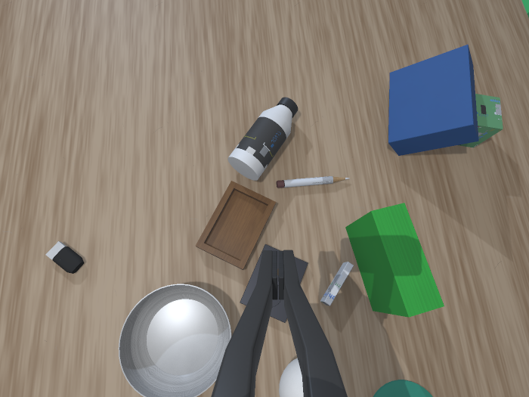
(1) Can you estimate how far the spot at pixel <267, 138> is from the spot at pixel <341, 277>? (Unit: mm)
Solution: 205
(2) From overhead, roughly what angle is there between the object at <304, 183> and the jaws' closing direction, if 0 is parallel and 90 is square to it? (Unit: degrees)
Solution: 6
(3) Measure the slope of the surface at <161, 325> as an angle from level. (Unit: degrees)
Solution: 0
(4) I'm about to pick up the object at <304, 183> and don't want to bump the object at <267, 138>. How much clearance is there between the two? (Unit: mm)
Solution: 24
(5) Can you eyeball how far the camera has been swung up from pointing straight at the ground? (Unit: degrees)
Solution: 17
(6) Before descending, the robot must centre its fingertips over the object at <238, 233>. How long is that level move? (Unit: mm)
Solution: 77
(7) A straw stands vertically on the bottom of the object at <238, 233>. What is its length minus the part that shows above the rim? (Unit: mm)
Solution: 8
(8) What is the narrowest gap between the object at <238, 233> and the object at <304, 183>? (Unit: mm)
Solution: 23
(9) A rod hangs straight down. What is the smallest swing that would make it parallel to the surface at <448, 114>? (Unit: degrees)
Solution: 46
